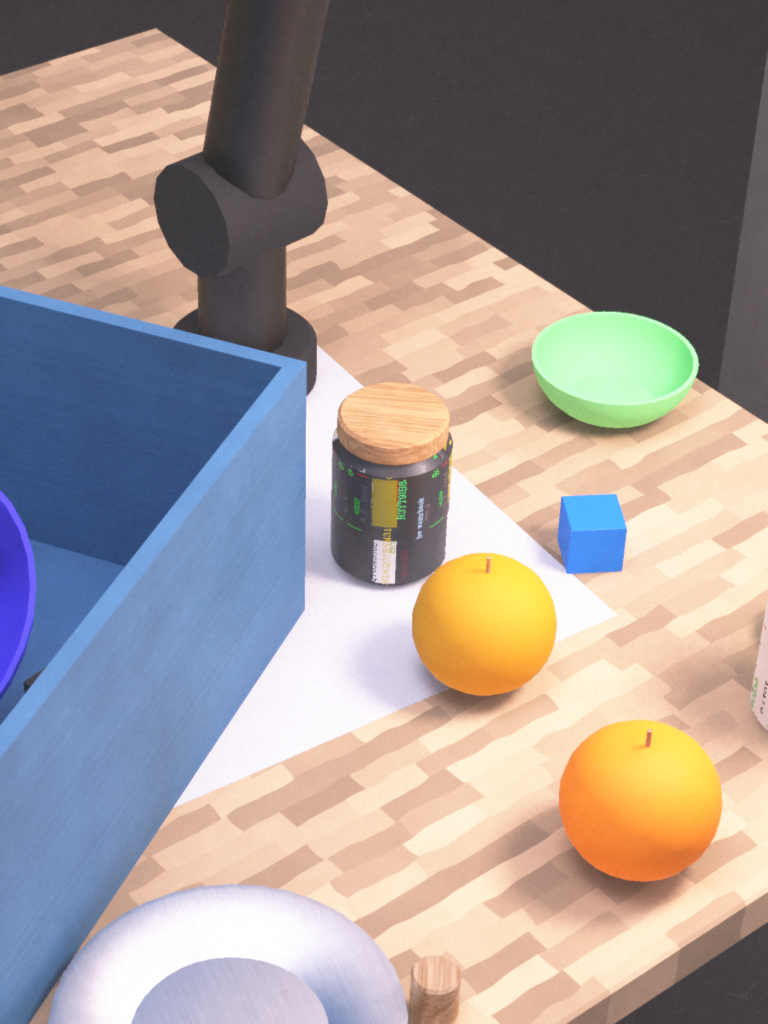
What's the length of the vector from the cylinder seen at (434, 990) to the bowl seen at (613, 368), in feet?
Answer:
In the real scene, the cylinder seen at (434, 990) and the bowl seen at (613, 368) are separated by 1.8 feet, point to point.
How far into the scene is the block seen at (591, 533), counting from the camera, in feet?
Answer:
The block seen at (591, 533) has a depth from the camera of 4.1 feet.
How broad is the bowl seen at (613, 368), in feet?
Answer:
From the image, the width of the bowl seen at (613, 368) is estimated at 0.3 feet.
How long do you think the jar is, in feet?
Answer:
A ruler laid along the jar would read about 0.4 feet.
Any idea how wide the jar is, in feet?
Answer:
From the image, the width of the jar is estimated at 0.2 feet.
Give an estimate of the distance between the block seen at (591, 533) and the jar seen at (390, 483). Answer in feet.
Answer:
The jar seen at (390, 483) lies at a distance from the block seen at (591, 533) of about 0.4 feet.
How far does the camera sit from the cylinder seen at (434, 990), in feet?
Answer:
The cylinder seen at (434, 990) sits 3.3 feet from the camera.
